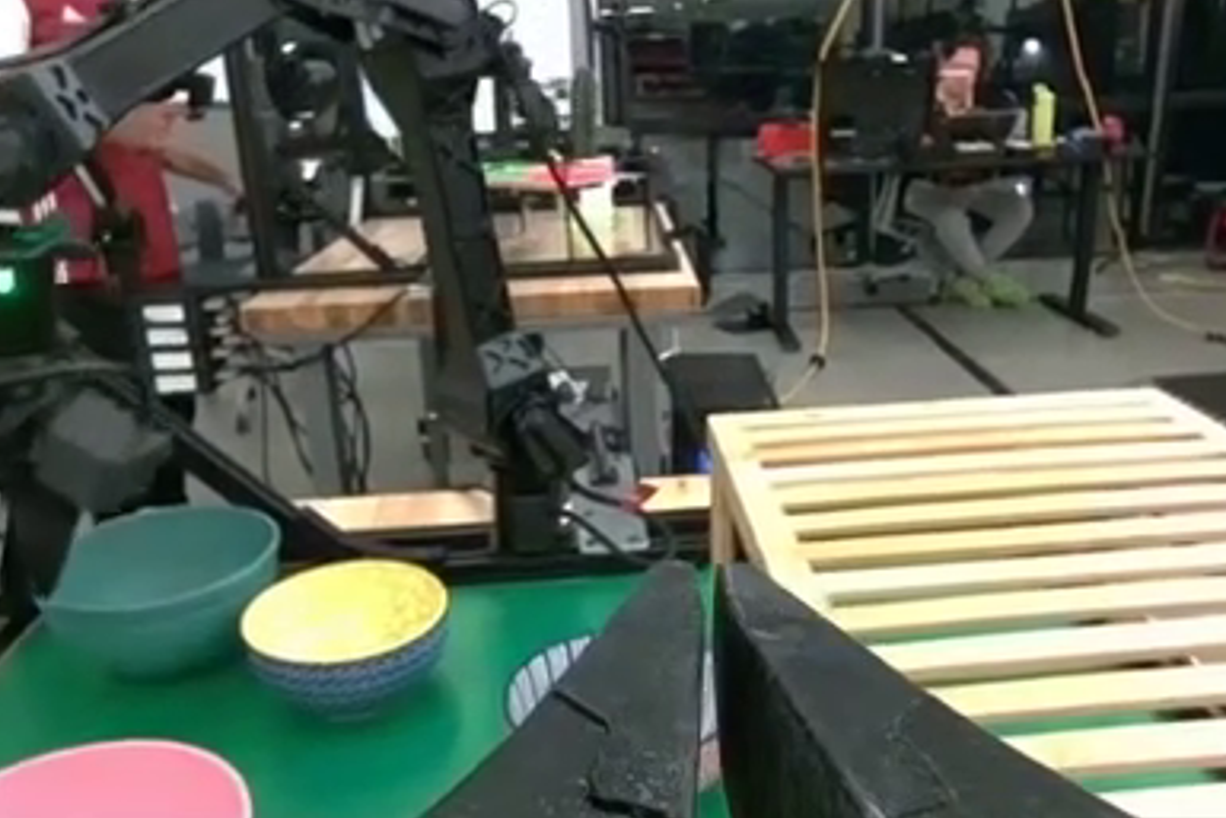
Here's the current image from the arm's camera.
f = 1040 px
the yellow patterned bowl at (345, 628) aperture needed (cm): 11.7
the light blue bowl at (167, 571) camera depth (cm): 70.6
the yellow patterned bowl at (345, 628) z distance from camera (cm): 62.5
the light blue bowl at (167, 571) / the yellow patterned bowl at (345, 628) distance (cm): 16.8
